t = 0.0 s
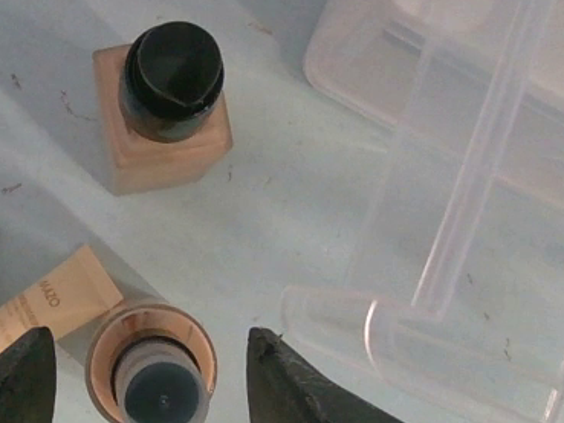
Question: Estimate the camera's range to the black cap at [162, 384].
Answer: 0.132 m

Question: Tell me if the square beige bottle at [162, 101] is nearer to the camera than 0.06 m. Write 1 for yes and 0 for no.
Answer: 0

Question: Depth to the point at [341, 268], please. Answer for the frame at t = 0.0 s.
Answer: 0.245 m

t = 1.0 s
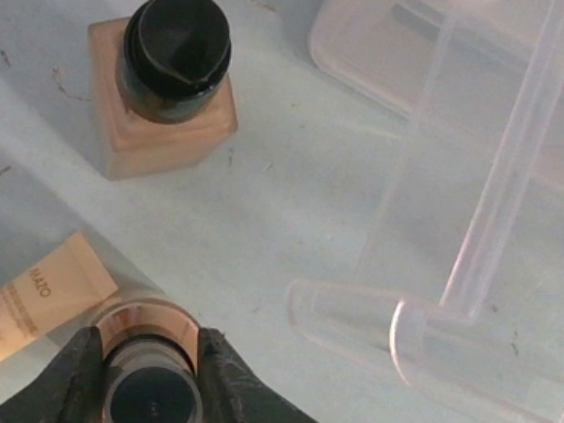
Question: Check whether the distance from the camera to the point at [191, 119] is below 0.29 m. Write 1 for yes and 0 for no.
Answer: 1

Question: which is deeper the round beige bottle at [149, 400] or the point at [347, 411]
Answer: the point at [347, 411]

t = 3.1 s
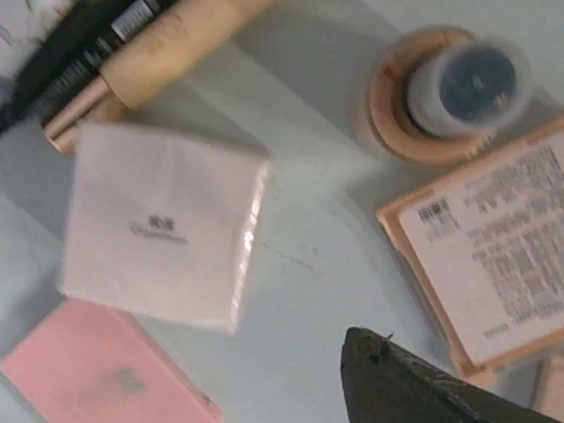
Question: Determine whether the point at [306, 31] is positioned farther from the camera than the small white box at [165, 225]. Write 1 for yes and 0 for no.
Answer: 1

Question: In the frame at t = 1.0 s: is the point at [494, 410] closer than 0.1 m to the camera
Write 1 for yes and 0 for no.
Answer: 0

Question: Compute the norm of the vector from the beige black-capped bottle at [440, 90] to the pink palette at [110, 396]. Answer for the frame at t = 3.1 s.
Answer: 0.163 m

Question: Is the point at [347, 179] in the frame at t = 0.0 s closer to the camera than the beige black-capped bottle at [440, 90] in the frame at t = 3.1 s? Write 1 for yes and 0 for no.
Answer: 0

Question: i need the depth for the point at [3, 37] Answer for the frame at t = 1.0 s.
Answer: 0.207 m

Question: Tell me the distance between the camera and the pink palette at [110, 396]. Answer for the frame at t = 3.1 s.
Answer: 0.238 m

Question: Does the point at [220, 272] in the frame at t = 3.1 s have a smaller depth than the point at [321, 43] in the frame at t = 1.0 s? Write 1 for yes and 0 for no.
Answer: 1

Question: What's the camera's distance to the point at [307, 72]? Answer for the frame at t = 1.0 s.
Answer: 0.236 m

